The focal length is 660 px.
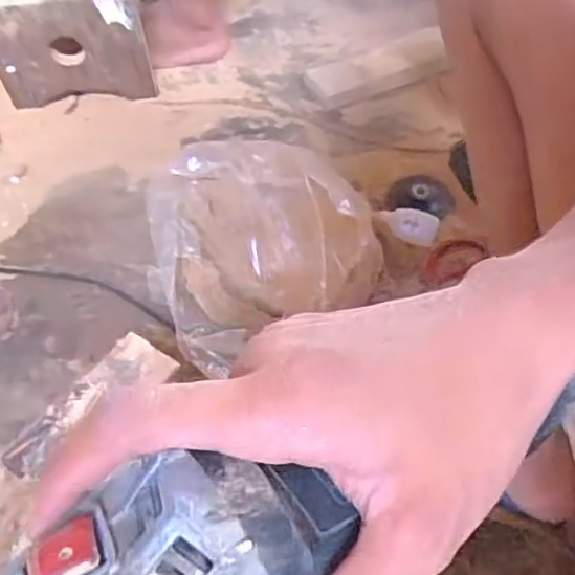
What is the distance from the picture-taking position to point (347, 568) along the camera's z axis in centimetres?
19.4

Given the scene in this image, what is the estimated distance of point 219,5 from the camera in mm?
1151

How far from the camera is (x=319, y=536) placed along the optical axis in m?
0.205

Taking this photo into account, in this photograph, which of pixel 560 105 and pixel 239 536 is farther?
pixel 560 105

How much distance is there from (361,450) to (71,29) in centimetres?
91.6

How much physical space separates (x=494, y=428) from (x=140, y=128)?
0.916 meters

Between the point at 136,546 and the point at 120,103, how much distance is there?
0.944m

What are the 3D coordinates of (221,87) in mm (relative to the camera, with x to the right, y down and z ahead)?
(-106, -322, 1074)

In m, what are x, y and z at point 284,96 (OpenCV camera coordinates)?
(-0.004, -0.304, 1.062)

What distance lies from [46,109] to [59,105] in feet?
0.064

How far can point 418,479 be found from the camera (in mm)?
195

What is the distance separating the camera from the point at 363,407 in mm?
195

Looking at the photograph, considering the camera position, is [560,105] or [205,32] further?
[205,32]

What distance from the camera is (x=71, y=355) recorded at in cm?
82.6

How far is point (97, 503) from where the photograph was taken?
0.659 feet

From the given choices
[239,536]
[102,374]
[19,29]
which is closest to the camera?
[239,536]

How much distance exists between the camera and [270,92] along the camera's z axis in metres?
1.066

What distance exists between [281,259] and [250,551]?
65.7cm

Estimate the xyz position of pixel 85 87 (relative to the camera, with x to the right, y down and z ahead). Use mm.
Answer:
(-309, -306, 1026)

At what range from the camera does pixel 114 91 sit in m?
1.034

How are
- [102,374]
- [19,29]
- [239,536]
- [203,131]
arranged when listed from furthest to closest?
[203,131] → [19,29] → [102,374] → [239,536]

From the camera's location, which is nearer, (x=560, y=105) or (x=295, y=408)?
(x=295, y=408)

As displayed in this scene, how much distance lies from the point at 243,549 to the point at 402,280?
0.678m
